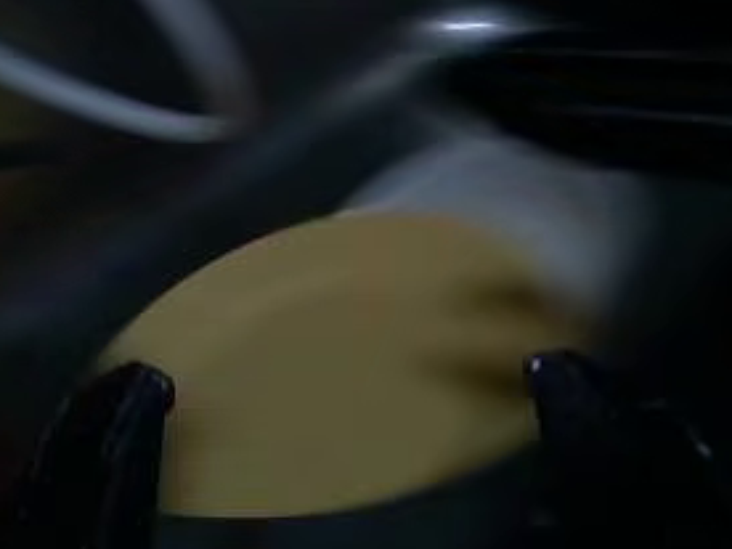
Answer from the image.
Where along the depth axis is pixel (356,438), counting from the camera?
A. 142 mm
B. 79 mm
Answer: A. 142 mm
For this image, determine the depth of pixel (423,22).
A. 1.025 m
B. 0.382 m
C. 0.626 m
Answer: C. 0.626 m
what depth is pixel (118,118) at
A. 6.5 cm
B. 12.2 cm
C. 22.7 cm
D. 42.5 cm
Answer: D. 42.5 cm
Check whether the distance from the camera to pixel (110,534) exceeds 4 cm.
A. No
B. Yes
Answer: B. Yes
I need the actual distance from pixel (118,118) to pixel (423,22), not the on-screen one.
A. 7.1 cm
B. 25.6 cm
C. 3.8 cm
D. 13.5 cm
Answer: B. 25.6 cm
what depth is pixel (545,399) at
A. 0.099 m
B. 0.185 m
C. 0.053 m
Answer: A. 0.099 m
